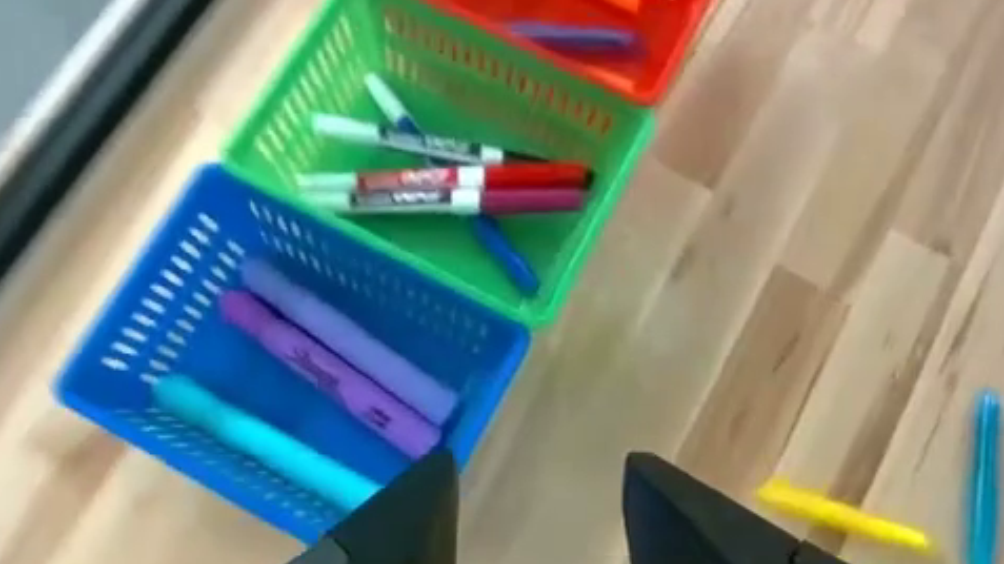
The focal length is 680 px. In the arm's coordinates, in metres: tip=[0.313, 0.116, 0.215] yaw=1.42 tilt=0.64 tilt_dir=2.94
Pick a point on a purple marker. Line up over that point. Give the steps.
Purple marker: at (390, 417)
Spot straight below the gripper: (498, 541)
Offset right in the picture ≈ -0.048 m
Offset up in the picture ≈ 0.051 m
Picture right, in the arm's axes = (cos(yaw), sin(yaw)) = (cos(1.42), sin(1.42)) = (0.150, 0.989)
Picture up, in the arm's axes = (-sin(yaw), cos(yaw)) = (-0.989, 0.150)
Move = offset right × picture right + offset up × picture up = -0.048 × (0.150, 0.989) + 0.051 × (-0.989, 0.150) = (-0.058, -0.040) m
New position = tip + move = (0.313, 0.116) + (-0.058, -0.040) = (0.255, 0.076) m
Length of the move = √((-0.058)² + (-0.040)²) = 0.070 m
Lined up before moving (within 0.02 m)? 0.070 ≥ 0.02, so no
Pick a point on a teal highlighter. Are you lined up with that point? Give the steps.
Teal highlighter: at (188, 403)
Spot straight below the gripper: (498, 541)
Offset right in the picture ≈ -0.137 m
Offset up in the picture ≈ 0.057 m
Picture right, in the arm's axes = (cos(yaw), sin(yaw)) = (cos(1.42), sin(1.42)) = (0.150, 0.989)
Picture up, in the arm's axes = (-sin(yaw), cos(yaw)) = (-0.989, 0.150)
Move = offset right × picture right + offset up × picture up = -0.137 × (0.150, 0.989) + 0.057 × (-0.989, 0.150) = (-0.077, -0.127) m
New position = tip + move = (0.313, 0.116) + (-0.077, -0.127) = (0.236, -0.011) m
Length of the move = √((-0.077)² + (-0.127)²) = 0.149 m
Lined up (within 0.02 m)? 0.149 ≥ 0.02, so no
